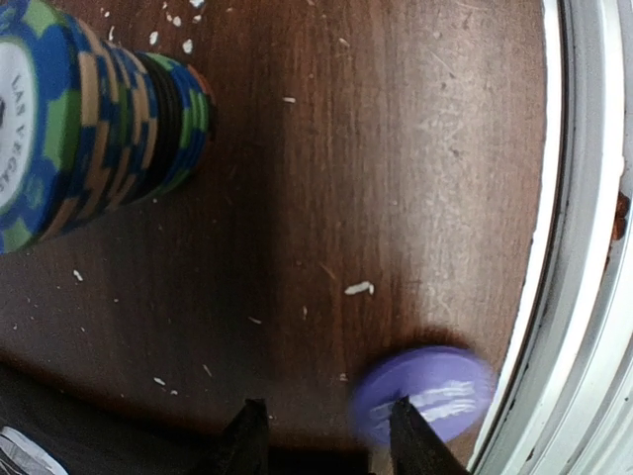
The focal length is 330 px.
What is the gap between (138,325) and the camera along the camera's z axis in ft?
0.34

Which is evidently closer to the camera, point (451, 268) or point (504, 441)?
point (451, 268)

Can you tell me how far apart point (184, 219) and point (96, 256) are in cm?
4.0

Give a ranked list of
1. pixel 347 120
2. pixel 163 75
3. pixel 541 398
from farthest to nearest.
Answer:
1. pixel 541 398
2. pixel 347 120
3. pixel 163 75

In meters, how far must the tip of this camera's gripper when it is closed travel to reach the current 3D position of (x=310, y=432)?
0.02

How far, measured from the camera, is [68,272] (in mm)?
100

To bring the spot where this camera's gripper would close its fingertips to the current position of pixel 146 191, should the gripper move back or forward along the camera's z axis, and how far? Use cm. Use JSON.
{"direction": "back", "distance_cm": 2.5}

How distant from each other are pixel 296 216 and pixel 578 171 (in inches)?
3.49

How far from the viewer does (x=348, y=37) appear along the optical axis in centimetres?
7.5

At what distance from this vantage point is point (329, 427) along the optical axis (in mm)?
109

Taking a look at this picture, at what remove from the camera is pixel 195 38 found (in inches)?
3.04

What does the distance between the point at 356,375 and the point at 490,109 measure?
0.293 feet

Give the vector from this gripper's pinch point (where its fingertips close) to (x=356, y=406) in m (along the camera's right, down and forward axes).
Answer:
(0.009, -0.002, 0.004)

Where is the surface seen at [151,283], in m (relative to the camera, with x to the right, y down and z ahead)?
(-0.057, 0.012, 0.098)

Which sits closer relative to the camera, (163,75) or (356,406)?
(163,75)

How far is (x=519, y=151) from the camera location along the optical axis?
8.0cm

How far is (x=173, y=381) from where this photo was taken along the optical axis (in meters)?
0.11

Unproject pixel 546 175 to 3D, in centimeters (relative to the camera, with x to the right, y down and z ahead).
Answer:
(6.6, -2.1, 8.3)

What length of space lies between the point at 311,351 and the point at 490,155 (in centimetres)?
7.8

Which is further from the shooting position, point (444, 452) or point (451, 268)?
point (451, 268)

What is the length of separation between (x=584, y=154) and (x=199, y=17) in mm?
123

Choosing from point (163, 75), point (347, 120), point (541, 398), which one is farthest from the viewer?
point (541, 398)

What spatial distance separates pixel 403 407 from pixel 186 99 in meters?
0.10

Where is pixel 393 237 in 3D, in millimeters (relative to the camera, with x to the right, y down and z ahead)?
(18, -3, 89)

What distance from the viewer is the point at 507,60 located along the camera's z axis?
73mm

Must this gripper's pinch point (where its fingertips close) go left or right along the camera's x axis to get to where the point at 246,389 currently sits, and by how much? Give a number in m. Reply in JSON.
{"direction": "left", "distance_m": 0.028}

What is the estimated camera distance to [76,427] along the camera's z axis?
0.366 ft
